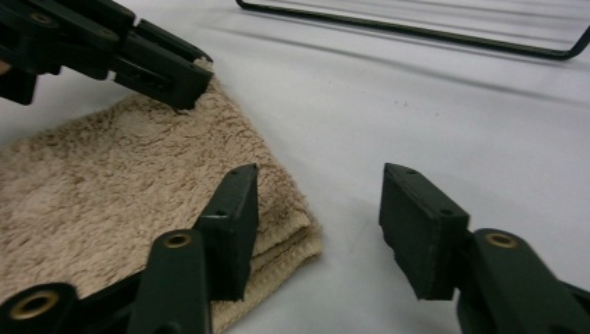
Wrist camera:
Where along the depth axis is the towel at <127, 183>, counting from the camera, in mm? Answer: 121 millimetres
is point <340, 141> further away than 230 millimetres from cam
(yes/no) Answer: no
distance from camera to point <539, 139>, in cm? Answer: 12.5 centimetres
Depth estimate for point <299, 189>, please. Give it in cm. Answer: 13.4 centimetres
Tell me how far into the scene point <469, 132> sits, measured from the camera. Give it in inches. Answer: 5.2 inches
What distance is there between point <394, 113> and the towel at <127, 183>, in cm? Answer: 12.2 centimetres
